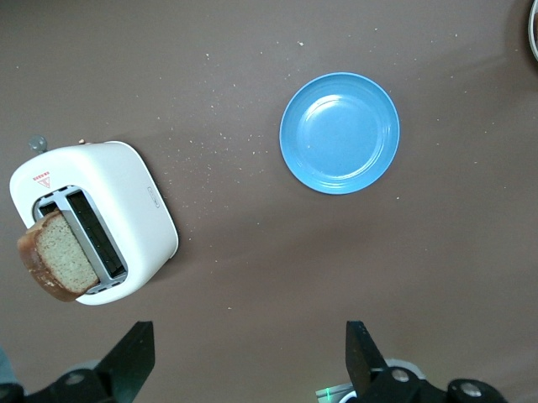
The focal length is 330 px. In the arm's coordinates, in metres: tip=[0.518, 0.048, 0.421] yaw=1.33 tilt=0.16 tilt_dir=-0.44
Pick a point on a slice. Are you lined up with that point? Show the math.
Slice: pixel (51, 252)
Where the gripper would land: (273, 181)
Error right in the image ~ -0.263 m
Error up in the image ~ -0.044 m
Image right, in the arm's axes = (cos(yaw), sin(yaw)) = (cos(1.33), sin(1.33)) = (0.238, 0.971)
Image up, in the arm's axes = (-sin(yaw), cos(yaw)) = (-0.971, 0.238)
Move = error right * image right + error up * image up = -0.263 * (0.238, 0.971) + (-0.044) * (-0.971, 0.238) = (-0.020, -0.266) m
Target = tip + move = (0.518, 0.048) + (-0.020, -0.266) = (0.498, -0.218) m
Distance to move = sqrt((-0.020)**2 + (-0.266)**2) = 0.267 m
Lined up (within 0.02 m)? 0.267 >= 0.02, so no
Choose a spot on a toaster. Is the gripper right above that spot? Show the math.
Toaster: pixel (102, 186)
Where the gripper would land: (273, 181)
Error right in the image ~ -0.221 m
Error up in the image ~ 0.025 m
Image right, in the arm's axes = (cos(yaw), sin(yaw)) = (cos(1.33), sin(1.33)) = (0.238, 0.971)
Image up, in the arm's axes = (-sin(yaw), cos(yaw)) = (-0.971, 0.238)
Move = error right * image right + error up * image up = -0.221 * (0.238, 0.971) + 0.025 * (-0.971, 0.238) = (-0.077, -0.209) m
Target = tip + move = (0.518, 0.048) + (-0.077, -0.209) = (0.441, -0.161) m
Distance to move = sqrt((-0.077)**2 + (-0.209)**2) = 0.223 m
Lined up (within 0.02 m)? 0.223 >= 0.02, so no
